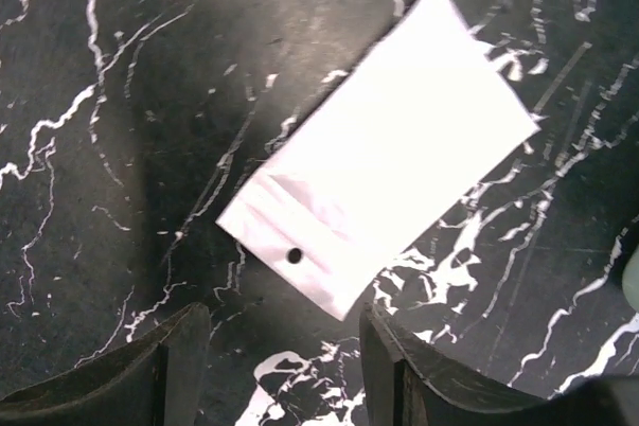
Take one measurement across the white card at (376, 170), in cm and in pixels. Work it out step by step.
Actual size ≈ 9.7 cm
Edges: (278, 273), (485, 58)
Size in pixels = √((485 - 278)² + (273 - 58)²) = 298 px
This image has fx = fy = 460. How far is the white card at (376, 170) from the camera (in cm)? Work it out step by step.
Distance = focal length × actual size / size in pixels = 460 × 9.7 / 298 = 15.0 cm
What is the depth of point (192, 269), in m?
0.16
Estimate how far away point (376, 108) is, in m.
0.15
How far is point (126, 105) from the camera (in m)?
0.14
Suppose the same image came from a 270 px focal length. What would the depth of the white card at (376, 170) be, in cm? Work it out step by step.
Distance = focal length × actual size / size in pixels = 270 × 9.7 / 298 = 8.8 cm
